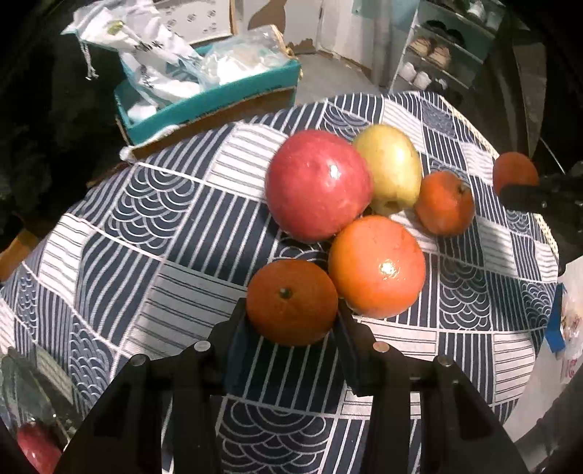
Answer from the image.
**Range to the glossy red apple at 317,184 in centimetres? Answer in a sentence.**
The camera is 11.4 cm from the glossy red apple at 317,184.

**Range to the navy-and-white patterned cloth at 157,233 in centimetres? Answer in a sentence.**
The camera is 15.0 cm from the navy-and-white patterned cloth at 157,233.

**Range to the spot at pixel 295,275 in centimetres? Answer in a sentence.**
The camera is 10.2 cm from the spot at pixel 295,275.

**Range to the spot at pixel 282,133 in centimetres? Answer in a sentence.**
The camera is 19.4 cm from the spot at pixel 282,133.

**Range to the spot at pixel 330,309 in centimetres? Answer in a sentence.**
The camera is 10.1 cm from the spot at pixel 330,309.

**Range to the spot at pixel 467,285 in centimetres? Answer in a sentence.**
The camera is 16.5 cm from the spot at pixel 467,285.

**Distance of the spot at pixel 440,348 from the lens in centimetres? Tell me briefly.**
Approximately 13.7 cm.

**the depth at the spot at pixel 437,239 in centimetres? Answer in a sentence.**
It's 18.5 cm away.

